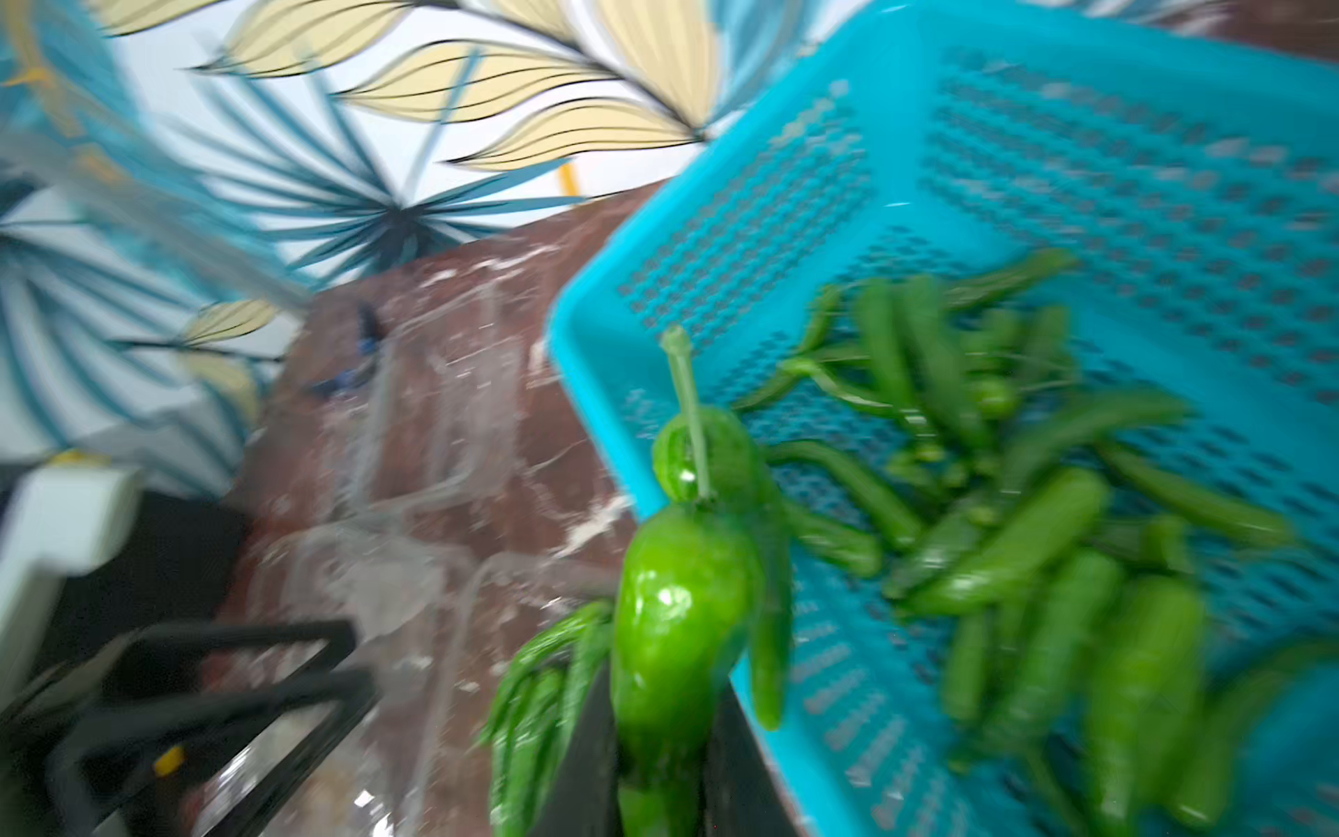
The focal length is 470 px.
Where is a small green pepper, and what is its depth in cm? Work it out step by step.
Pixel: (1053, 518)
Endpoints: (944, 614), (1101, 478)
Span in the image = √((1101 − 944)² + (614 − 478)²) = 208 px
Physical span ≈ 8.4 cm
Depth = focal length × physical span ÷ span in the image = 470 × 8.4 ÷ 208 = 19.0 cm
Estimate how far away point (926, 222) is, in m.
0.311
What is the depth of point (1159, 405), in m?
0.209
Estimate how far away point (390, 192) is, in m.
0.531
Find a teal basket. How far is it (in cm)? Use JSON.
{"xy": [978, 132], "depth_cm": 25.4}
